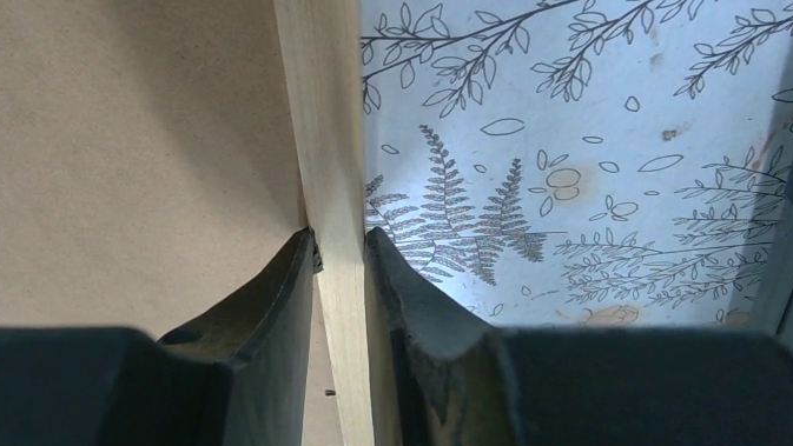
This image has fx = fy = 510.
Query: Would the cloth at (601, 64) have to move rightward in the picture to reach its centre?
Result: No.
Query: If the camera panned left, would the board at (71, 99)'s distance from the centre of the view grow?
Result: No.
